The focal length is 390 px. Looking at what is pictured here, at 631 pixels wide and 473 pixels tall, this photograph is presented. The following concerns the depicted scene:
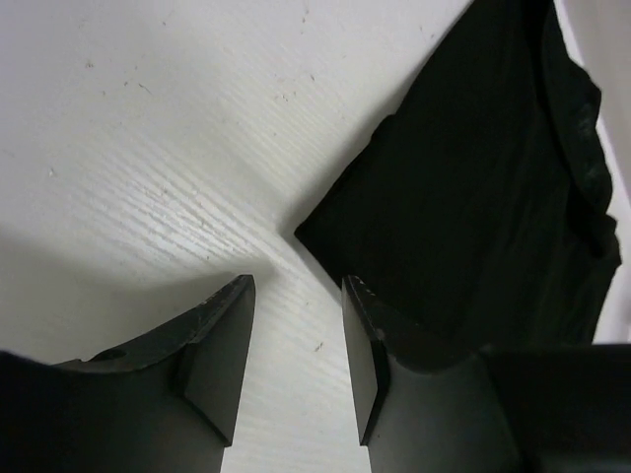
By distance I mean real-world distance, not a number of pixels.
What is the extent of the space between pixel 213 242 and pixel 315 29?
10.5 cm

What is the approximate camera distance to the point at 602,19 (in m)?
0.357

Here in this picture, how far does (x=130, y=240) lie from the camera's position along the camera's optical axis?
127mm

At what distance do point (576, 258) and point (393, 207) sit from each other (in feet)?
1.013

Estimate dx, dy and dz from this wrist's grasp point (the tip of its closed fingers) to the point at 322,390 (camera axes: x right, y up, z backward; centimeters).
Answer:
(1.2, -5.6, -3.7)

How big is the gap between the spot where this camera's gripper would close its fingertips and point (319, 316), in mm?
39

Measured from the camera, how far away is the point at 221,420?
104 millimetres

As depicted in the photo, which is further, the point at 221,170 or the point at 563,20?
the point at 563,20

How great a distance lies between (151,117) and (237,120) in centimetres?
3.3

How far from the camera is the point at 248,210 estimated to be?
0.155 m

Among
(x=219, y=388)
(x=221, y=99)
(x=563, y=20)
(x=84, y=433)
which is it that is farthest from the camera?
(x=563, y=20)

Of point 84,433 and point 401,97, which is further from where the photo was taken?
point 401,97

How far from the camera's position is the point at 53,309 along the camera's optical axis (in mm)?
115

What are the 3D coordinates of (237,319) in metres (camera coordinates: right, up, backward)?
(-0.023, -0.025, -0.125)

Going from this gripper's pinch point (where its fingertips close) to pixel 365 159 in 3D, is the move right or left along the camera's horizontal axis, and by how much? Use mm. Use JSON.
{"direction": "right", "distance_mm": 33}

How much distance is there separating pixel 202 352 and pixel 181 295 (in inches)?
2.22

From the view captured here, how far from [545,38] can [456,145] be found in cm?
14.8

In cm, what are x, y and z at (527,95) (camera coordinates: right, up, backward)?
(17.3, 11.5, -29.9)

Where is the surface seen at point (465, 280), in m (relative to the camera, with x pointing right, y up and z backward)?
(0.106, -0.026, -0.258)

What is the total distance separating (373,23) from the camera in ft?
0.629

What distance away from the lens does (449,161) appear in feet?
0.784

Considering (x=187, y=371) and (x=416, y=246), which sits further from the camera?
(x=416, y=246)

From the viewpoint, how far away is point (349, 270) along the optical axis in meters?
0.190

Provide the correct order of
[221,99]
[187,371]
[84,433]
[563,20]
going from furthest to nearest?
[563,20] > [221,99] > [187,371] > [84,433]

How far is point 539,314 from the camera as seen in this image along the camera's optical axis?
33.7 cm

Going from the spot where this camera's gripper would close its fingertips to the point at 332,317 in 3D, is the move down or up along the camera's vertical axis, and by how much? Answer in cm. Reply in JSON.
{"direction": "down", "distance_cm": 2.0}

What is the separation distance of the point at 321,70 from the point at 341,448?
18.6 cm
